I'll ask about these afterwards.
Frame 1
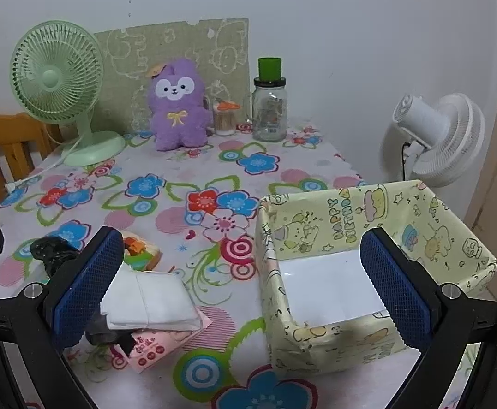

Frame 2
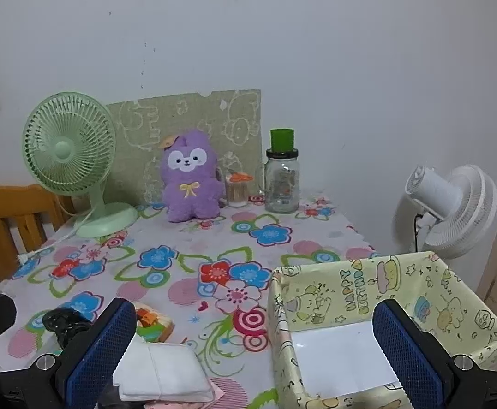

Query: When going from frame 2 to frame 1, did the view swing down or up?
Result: down
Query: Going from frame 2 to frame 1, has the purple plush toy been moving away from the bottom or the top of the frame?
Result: the bottom
